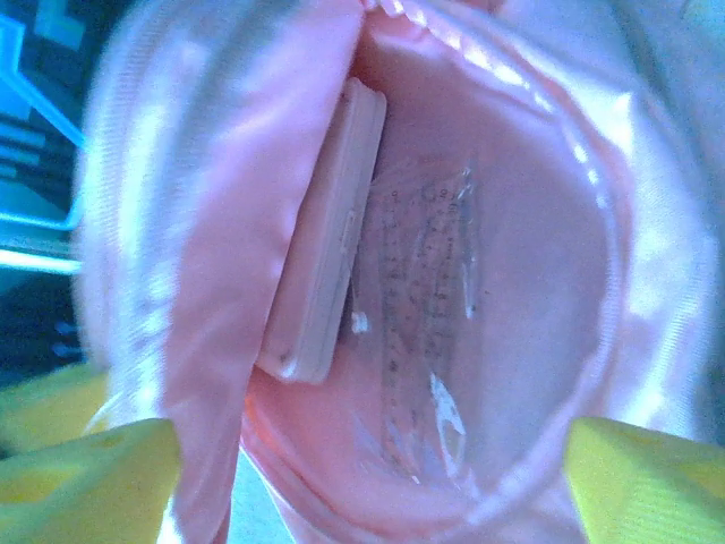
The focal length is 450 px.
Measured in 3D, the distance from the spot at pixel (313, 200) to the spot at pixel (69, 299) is 27.3 inches.
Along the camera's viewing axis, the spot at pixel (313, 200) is 9.9 inches out.
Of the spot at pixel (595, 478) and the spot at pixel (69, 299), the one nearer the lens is the spot at pixel (595, 478).
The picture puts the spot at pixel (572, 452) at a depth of 3.6 inches.
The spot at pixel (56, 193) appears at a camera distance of 24.1 inches.
